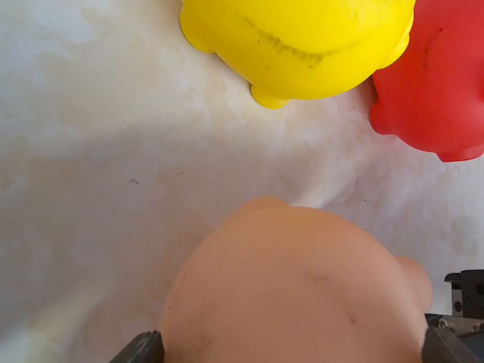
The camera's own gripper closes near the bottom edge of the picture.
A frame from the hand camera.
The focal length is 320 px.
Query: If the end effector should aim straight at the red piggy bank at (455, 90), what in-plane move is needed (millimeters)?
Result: 106 millimeters right, then 39 millimeters up
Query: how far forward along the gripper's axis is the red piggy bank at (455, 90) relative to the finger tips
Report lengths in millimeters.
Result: 141 millimeters
